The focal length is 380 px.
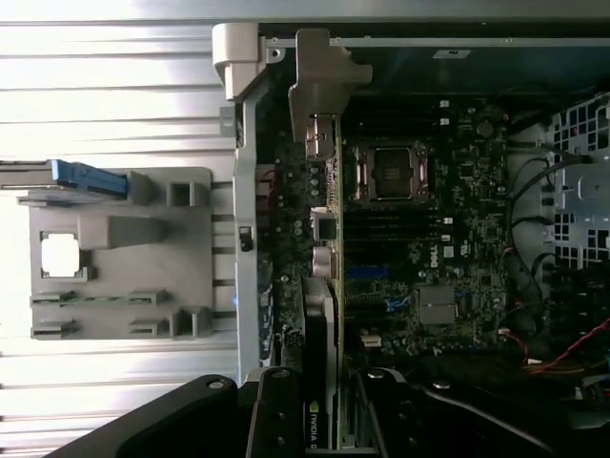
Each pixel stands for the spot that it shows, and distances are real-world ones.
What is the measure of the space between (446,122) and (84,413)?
0.56 m

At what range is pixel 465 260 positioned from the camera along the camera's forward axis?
45.4 centimetres

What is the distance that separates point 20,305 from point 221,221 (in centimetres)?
27.1

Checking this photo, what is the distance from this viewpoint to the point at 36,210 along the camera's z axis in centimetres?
44.9

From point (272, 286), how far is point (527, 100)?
38.4 cm

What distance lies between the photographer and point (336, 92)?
13.4cm

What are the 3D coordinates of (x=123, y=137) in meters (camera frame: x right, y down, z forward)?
(-0.222, -0.117, 0.458)

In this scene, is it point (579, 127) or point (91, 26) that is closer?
point (579, 127)

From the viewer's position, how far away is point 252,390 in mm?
104

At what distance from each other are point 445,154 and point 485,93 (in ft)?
0.28

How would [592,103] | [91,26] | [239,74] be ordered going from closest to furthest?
[239,74], [592,103], [91,26]

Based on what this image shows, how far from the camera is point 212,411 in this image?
0.302 ft

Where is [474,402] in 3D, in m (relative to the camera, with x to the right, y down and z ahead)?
(0.041, 0.041, 0.091)

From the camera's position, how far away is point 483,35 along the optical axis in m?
0.30

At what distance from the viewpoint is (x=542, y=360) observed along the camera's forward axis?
42.5 centimetres

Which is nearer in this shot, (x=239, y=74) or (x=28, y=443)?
(x=239, y=74)

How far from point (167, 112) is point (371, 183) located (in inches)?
10.36

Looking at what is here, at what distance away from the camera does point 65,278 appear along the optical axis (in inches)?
17.34

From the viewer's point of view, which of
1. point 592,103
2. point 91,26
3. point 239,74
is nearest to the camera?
point 239,74

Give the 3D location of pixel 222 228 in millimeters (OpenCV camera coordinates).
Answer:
(-101, -6, 463)

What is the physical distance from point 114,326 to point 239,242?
265 mm

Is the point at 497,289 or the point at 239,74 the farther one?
the point at 497,289

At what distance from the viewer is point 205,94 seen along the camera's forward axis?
18.05 inches
